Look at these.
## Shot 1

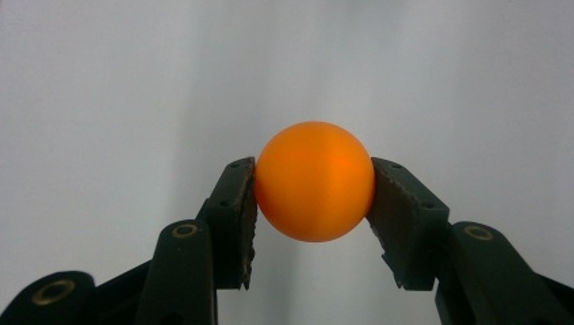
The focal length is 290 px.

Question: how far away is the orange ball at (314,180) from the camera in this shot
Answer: 0.076 m

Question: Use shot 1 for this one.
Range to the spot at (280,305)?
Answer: 0.214 m

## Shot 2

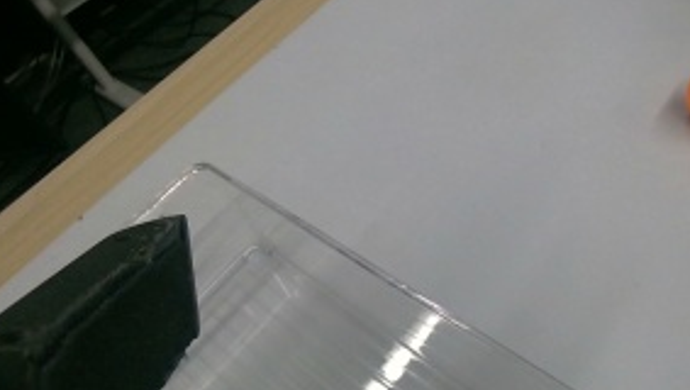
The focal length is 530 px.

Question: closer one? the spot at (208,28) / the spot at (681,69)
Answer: the spot at (681,69)

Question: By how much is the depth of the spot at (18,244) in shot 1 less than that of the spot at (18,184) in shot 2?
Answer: 1.193 m

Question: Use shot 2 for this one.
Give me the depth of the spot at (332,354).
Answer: 0.280 m

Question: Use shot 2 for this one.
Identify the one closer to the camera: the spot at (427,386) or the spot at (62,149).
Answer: the spot at (427,386)

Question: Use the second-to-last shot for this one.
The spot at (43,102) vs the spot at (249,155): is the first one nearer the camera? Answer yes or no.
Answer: no

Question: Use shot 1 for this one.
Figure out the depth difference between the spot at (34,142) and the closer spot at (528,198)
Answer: 0.073 m

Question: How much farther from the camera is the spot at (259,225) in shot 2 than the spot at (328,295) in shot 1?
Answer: 0.139 m

